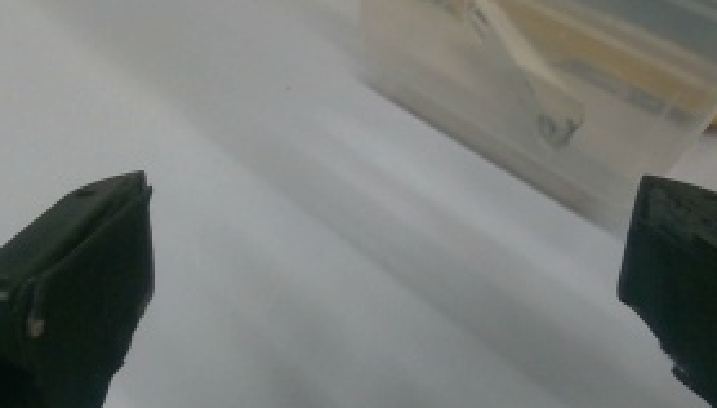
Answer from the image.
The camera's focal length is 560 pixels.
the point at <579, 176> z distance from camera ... 190 millimetres
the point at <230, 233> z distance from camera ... 204 millimetres
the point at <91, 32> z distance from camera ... 258 millimetres
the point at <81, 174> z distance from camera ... 215 millimetres
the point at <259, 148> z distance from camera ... 225 millimetres
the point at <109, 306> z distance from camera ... 77 millimetres
